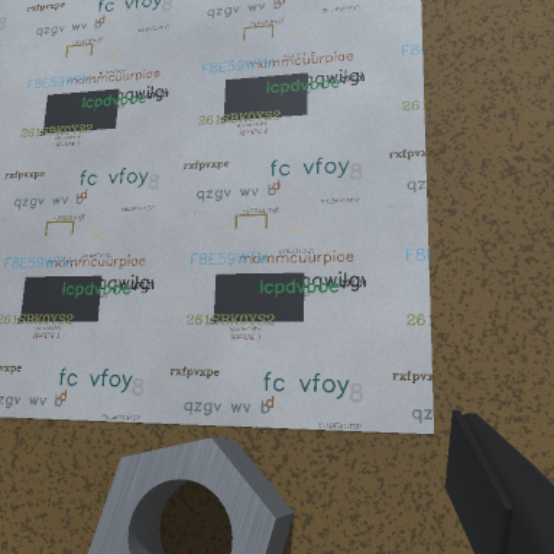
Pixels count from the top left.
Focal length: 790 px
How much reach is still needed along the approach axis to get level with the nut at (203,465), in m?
0.016 m
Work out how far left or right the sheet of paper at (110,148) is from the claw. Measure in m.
0.031 m to the left
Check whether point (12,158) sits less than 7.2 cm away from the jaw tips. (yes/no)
no
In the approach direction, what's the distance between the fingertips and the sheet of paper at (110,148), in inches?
3.5 in
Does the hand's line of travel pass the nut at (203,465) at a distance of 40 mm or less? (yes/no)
yes
